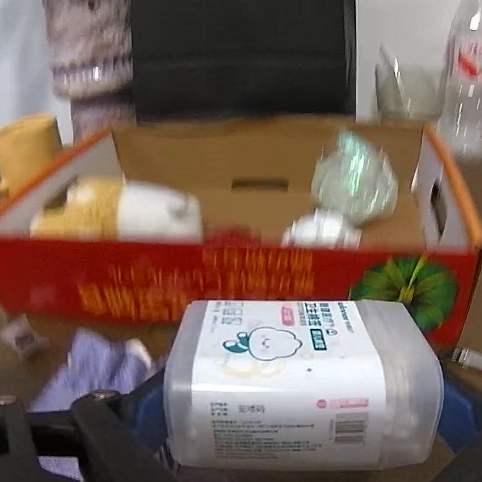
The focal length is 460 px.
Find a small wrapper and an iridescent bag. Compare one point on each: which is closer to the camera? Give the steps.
Small wrapper: at (23, 339), depth ≈ 26.2 cm
Iridescent bag: at (355, 182), depth ≈ 36.1 cm
Compare the depths: 26.2 < 36.1
Answer: small wrapper
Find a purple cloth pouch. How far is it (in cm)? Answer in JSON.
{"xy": [91, 373], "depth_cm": 19.8}
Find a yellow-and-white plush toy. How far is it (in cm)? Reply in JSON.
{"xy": [121, 207], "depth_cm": 33.0}
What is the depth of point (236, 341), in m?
0.109
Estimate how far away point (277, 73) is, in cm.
45.7
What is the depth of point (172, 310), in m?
0.266
